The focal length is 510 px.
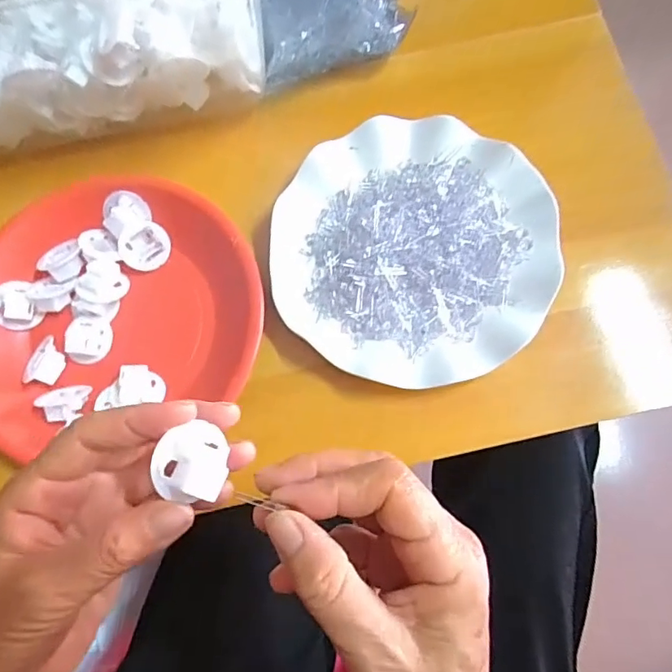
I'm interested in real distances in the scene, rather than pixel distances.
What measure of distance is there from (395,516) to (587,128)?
337 mm

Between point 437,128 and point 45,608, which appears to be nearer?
point 45,608

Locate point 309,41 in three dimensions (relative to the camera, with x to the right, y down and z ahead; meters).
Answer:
(-0.019, -0.216, 0.377)

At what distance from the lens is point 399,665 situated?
17.3 centimetres

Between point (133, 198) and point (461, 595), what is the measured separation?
0.313m

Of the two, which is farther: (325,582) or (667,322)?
(667,322)

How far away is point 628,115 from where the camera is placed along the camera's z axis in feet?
1.211

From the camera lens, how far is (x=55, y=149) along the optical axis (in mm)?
375

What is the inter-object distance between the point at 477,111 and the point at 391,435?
26.3 cm

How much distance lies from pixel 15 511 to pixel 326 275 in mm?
207

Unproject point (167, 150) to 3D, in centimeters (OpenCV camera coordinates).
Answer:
(-12.6, -13.9, 38.4)

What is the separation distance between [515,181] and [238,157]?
0.677ft

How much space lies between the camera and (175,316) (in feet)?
1.153

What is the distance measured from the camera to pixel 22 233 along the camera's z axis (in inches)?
13.75

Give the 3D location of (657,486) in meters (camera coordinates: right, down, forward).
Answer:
(0.758, 0.356, 1.212)

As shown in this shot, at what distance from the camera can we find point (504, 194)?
0.348 metres

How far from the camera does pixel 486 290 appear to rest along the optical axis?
33.2cm

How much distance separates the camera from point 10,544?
200 millimetres

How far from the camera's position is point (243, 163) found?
40.4cm

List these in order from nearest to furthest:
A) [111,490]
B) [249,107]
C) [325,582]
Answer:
[325,582] < [111,490] < [249,107]

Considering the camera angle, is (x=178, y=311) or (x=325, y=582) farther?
(x=178, y=311)

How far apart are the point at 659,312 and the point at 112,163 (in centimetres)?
40.9

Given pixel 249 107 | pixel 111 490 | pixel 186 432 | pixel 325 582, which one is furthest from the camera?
pixel 249 107
